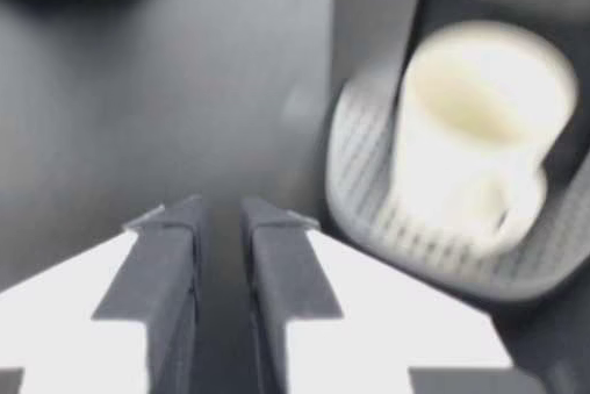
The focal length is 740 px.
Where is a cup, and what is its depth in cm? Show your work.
Pixel: (476, 127)
Opposite edges: (440, 241), (511, 26)
Size in pixels = √((511 - 440)² + (241 - 26)²) = 226 px
Actual size ≈ 12.0 cm
Distance = focal length × actual size / size in pixels = 740 × 12.0 / 226 = 39.3 cm
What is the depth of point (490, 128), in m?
0.396
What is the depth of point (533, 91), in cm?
37.2
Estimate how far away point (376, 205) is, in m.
0.429
